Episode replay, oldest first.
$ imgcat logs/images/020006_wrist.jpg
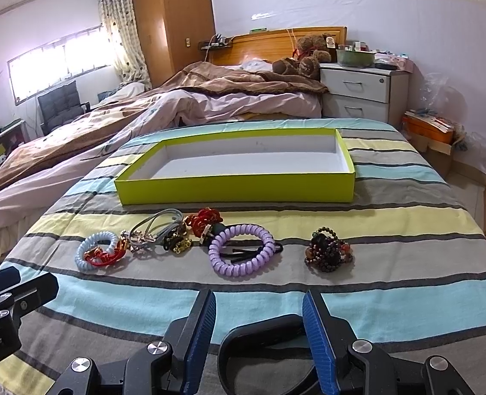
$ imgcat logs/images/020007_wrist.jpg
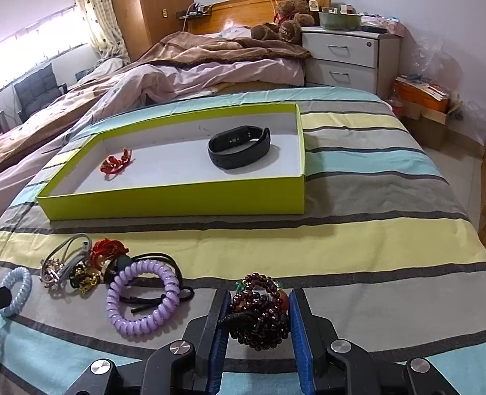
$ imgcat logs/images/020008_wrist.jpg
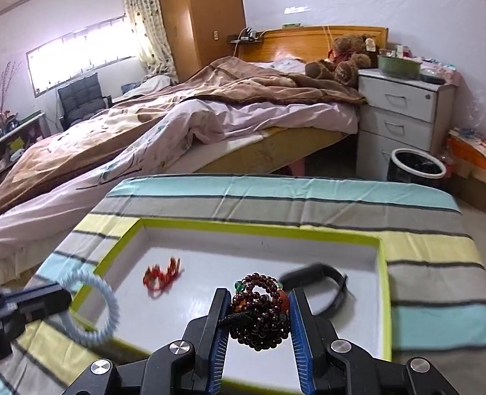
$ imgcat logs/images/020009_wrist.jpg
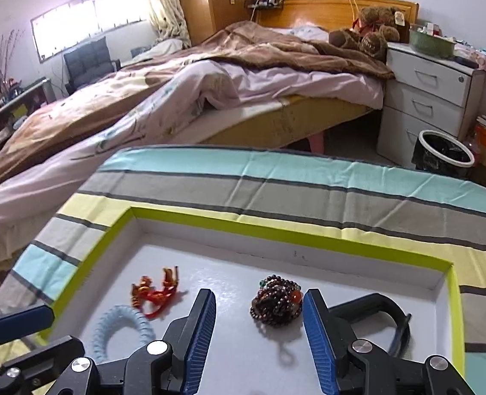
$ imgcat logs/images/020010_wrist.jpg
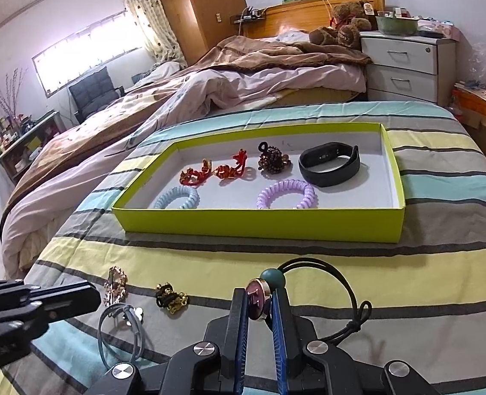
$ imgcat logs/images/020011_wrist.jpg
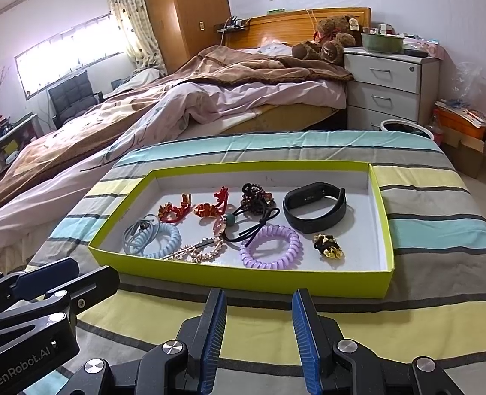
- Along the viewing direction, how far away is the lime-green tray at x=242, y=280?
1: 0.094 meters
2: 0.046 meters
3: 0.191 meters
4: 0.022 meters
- 3
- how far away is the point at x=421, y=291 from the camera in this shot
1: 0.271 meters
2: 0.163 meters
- 2
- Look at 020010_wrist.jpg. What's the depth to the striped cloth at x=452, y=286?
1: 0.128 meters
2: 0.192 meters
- 1
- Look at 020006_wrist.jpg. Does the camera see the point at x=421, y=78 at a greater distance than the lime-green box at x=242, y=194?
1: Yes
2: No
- 1
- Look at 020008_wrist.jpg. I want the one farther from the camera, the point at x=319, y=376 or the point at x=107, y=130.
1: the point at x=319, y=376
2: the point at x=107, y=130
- 2
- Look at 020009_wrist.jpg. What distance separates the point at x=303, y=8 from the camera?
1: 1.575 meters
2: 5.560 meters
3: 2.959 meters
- 1
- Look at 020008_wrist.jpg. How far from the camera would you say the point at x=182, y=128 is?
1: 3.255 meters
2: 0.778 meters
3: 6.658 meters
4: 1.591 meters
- 2
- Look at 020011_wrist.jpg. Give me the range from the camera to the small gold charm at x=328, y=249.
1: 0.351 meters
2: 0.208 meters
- 2
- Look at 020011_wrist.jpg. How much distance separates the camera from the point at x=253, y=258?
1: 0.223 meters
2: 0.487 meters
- 1
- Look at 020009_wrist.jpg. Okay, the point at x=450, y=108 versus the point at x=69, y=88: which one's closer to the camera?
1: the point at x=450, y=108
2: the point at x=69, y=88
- 1
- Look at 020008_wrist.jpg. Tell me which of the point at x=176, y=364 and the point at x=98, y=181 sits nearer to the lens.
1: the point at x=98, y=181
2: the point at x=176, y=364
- 2
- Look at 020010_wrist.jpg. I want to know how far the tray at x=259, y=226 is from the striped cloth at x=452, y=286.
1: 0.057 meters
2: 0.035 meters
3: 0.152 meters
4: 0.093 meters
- 3
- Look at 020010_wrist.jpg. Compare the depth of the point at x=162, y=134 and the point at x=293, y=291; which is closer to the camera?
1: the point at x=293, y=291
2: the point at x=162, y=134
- 1
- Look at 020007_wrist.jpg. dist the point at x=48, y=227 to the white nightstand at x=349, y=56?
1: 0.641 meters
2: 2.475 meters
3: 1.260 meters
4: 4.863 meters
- 3
